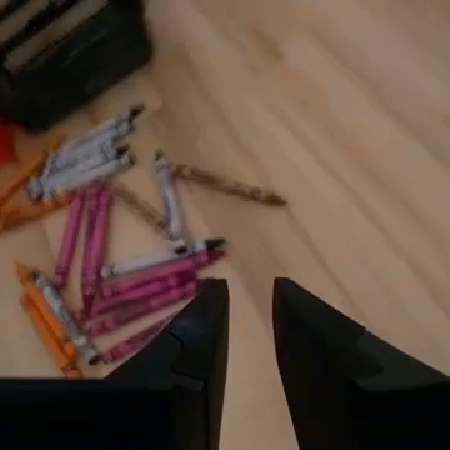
Question: If the gripper closed right now aiming at the grey crayon near (79, 339), on which side of the gripper, from the camera's view, would the grey crayon near (79, 339) be left behind, right or left?
a) left b) right
Answer: a) left

Question: Is it true or false that the grey crayon near (79, 339) lies on the side of the brown crayon near (224, 185) opposite the right?
a) false b) true
Answer: b) true

Question: If a scanner read this picture from top to bottom, which of the brown crayon near (224, 185) or the grey crayon near (79, 339) would get scanned last?
a) the brown crayon b) the grey crayon
Answer: b) the grey crayon

